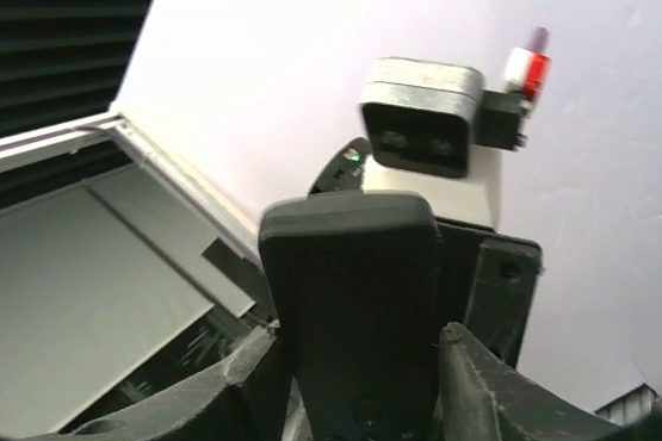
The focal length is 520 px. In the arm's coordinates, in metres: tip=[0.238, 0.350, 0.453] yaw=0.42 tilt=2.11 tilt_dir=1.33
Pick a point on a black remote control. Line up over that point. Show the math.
Black remote control: pixel (350, 242)
Spot straight below the gripper: (380, 349)
Error right in the image ≈ 0.016 m (as if seen from straight overhead; perspective puts the point's pixel left of the landing spot)
Error up in the image ≈ -0.023 m (as if seen from straight overhead; perspective puts the point's pixel above the landing spot)
Image right, in the arm's axes = (cos(yaw), sin(yaw)) = (cos(0.42), sin(0.42)) = (0.913, 0.408)
Image up, in the arm's axes = (-sin(yaw), cos(yaw)) = (-0.408, 0.913)
Move = error right · image right + error up · image up = 0.016 · (0.913, 0.408) + (-0.023) · (-0.408, 0.913) = (0.024, -0.014) m
Target = tip + move = (0.238, 0.350) + (0.024, -0.014) = (0.262, 0.336) m
Length of the move = √(0.024² + (-0.014)²) = 0.028 m
Lined up already (within 0.02 m)? 0.028 ≥ 0.02, so no
